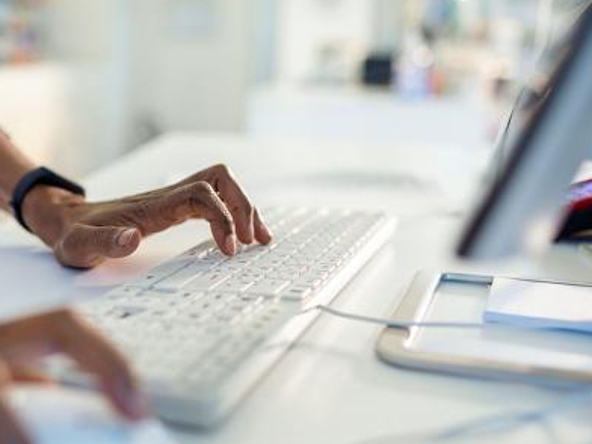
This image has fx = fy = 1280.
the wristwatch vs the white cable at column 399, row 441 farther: the wristwatch
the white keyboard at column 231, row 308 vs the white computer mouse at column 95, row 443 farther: the white keyboard
